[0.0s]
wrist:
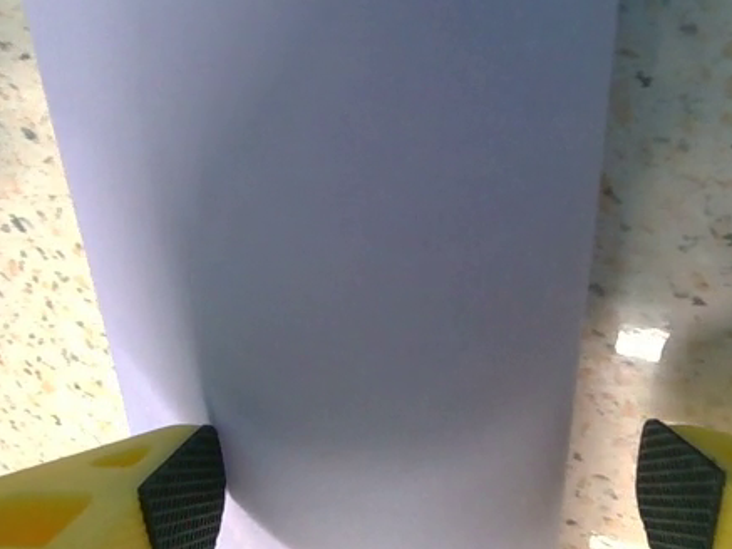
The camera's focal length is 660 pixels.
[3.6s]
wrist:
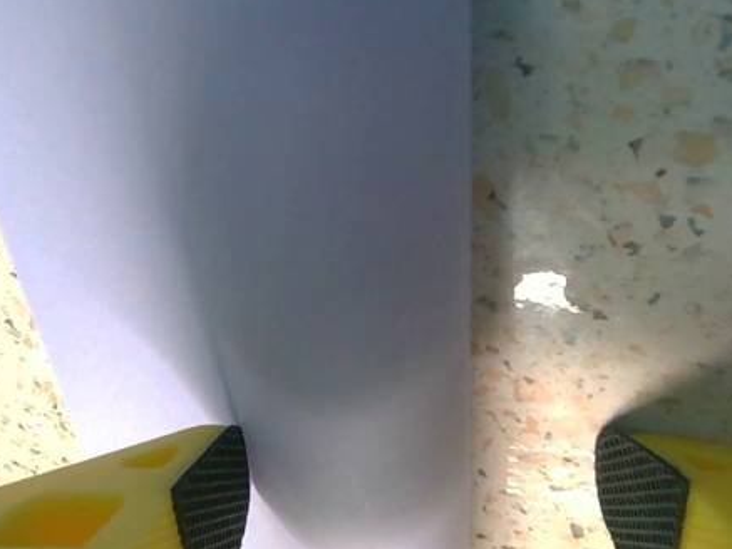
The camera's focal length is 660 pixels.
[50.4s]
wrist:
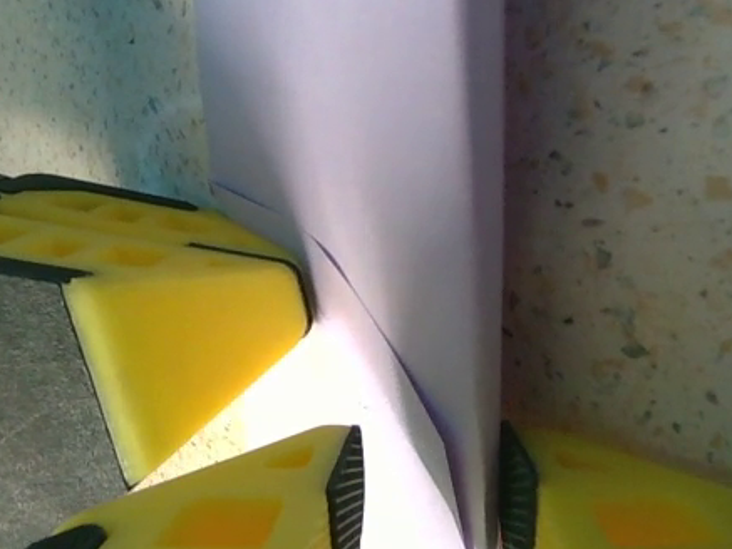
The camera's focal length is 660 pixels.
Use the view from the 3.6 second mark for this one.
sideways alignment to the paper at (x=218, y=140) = 2.8 centimetres left
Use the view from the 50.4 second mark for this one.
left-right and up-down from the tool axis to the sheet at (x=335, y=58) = 1.4 centimetres left; 5.0 centimetres up
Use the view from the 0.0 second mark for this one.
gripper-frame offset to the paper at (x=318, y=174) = 1.3 centimetres left; 4.2 centimetres up; 0.3 centimetres forward
